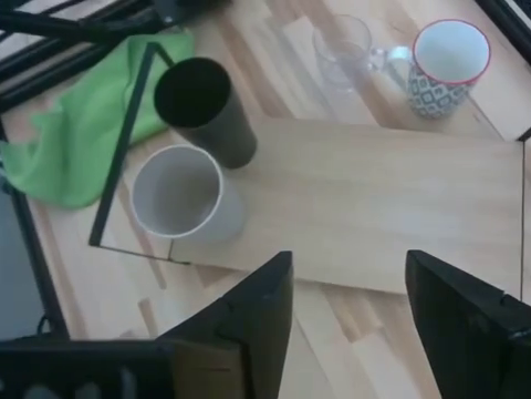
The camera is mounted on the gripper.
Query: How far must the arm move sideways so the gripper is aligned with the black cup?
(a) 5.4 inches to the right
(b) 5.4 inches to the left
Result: b
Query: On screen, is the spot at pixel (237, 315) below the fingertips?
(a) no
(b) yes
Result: b
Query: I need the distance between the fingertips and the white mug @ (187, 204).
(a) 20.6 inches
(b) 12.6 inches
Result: b
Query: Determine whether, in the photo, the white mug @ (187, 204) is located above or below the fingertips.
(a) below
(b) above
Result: b
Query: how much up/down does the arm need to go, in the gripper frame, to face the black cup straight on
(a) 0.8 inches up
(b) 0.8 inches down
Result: a
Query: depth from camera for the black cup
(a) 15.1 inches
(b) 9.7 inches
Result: a
